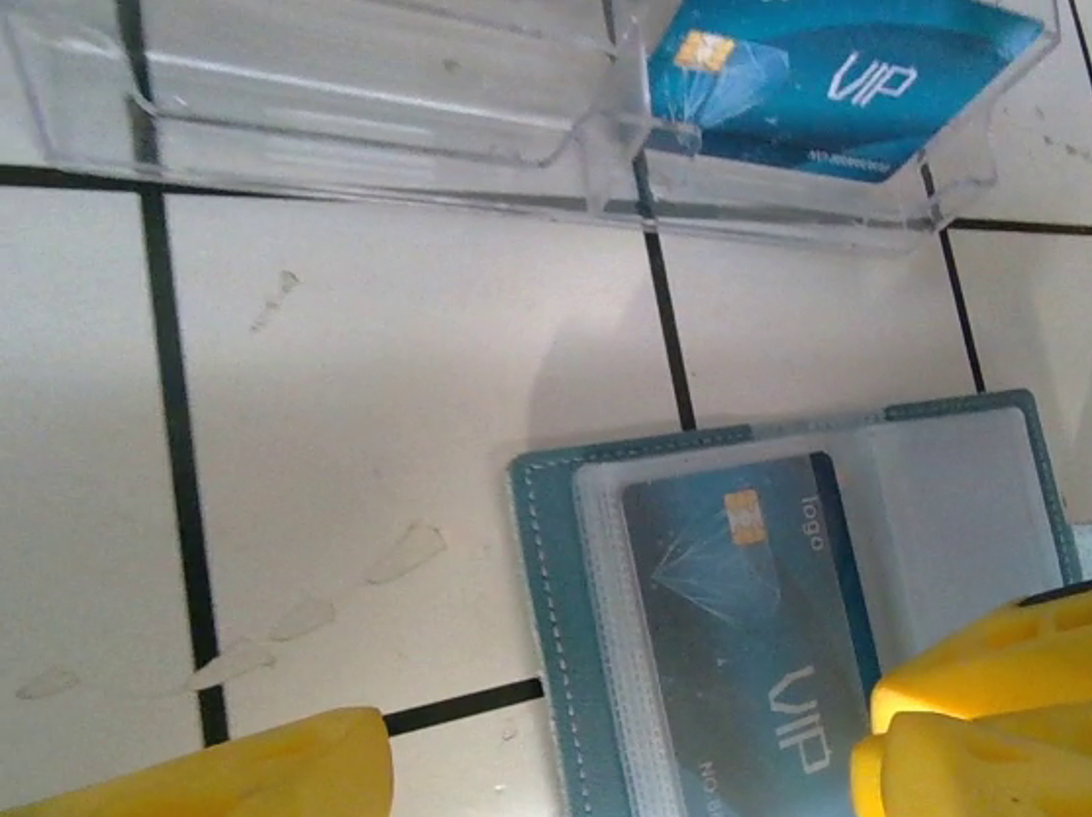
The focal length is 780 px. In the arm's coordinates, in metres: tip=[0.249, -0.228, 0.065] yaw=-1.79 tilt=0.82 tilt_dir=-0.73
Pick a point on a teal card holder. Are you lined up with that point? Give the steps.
Teal card holder: pixel (542, 661)
Where the gripper would land if lowered vertically: (489, 714)
Offset right in the picture ≈ 0.009 m
Offset up in the picture ≈ 0.010 m
Picture right, in the arm's axes = (cos(yaw), sin(yaw)) = (cos(-1.79), sin(-1.79)) = (-0.217, -0.976)
Picture up, in the arm's axes = (-sin(yaw), cos(yaw)) = (0.976, -0.217)
Move = offset right * picture right + offset up * picture up = 0.009 * (-0.217, -0.976) + 0.010 * (0.976, -0.217) = (0.008, -0.011) m
Target = tip + move = (0.249, -0.228) + (0.008, -0.011) = (0.257, -0.239) m
Length of the move = sqrt(0.008^2 + (-0.011)^2) = 0.014 m
Lined up (within 0.02 m)? 0.014 < 0.02, so yes
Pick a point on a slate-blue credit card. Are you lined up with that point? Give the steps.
Slate-blue credit card: pixel (755, 667)
Where the gripper would land if lowered vertically: (489, 714)
Offset right in the picture ≈ 0.052 m
Offset up in the picture ≈ 0.009 m
Picture right, in the arm's axes = (cos(yaw), sin(yaw)) = (cos(-1.79), sin(-1.79)) = (-0.217, -0.976)
Picture up, in the arm's axes = (-sin(yaw), cos(yaw)) = (0.976, -0.217)
Move = offset right * picture right + offset up * picture up = 0.052 * (-0.217, -0.976) + 0.009 * (0.976, -0.217) = (-0.003, -0.053) m
Target = tip + move = (0.249, -0.228) + (-0.003, -0.053) = (0.246, -0.281) m
Length of the move = sqrt((-0.003)^2 + (-0.053)^2) = 0.053 m
Lined up (within 0.02 m)? 0.053 >= 0.02, so no
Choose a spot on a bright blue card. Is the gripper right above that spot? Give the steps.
Bright blue card: pixel (843, 73)
Where the gripper would land if lowered vertically: (489, 714)
Offset right in the picture ≈ 0.062 m
Offset up in the picture ≈ 0.135 m
Picture right, in the arm's axes = (cos(yaw), sin(yaw)) = (cos(-1.79), sin(-1.79)) = (-0.217, -0.976)
Picture up, in the arm's axes = (-sin(yaw), cos(yaw)) = (0.976, -0.217)
Move = offset right * picture right + offset up * picture up = 0.062 * (-0.217, -0.976) + 0.135 * (0.976, -0.217) = (0.118, -0.090) m
Target = tip + move = (0.249, -0.228) + (0.118, -0.090) = (0.367, -0.318) m
Length of the move = sqrt(0.118^2 + (-0.090)^2) = 0.148 m
Lined up (within 0.02 m)? 0.148 >= 0.02, so no
